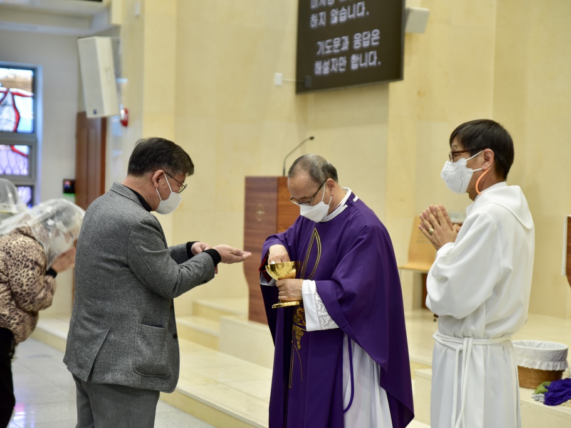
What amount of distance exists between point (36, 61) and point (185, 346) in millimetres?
4513

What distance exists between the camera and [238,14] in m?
8.71

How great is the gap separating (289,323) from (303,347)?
6.5 inches

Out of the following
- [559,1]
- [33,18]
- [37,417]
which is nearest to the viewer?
[37,417]

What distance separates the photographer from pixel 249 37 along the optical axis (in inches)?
346

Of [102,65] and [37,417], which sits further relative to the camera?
[102,65]

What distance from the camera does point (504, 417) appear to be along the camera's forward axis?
279 cm

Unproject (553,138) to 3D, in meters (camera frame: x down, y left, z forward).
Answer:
(-0.76, -2.69, 7.53)

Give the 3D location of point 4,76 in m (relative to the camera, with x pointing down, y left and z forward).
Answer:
(-1.75, 3.56, 9.56)

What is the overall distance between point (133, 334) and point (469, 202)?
578 cm

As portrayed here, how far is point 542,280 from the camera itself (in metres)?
7.60

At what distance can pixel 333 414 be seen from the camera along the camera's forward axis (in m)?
3.08

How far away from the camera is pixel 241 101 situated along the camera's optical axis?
8.79 metres

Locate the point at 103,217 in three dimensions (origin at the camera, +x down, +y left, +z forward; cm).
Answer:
(1, 65, 271)

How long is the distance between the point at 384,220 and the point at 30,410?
367cm

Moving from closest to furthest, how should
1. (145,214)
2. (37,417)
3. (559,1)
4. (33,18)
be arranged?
(145,214)
(37,417)
(559,1)
(33,18)

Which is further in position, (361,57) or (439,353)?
(361,57)

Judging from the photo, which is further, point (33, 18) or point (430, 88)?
point (33, 18)

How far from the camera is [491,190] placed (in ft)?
9.11

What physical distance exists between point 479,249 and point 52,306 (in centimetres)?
775

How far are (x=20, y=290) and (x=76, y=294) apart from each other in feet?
3.12

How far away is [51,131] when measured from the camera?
9.72 m

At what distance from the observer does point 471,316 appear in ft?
9.06
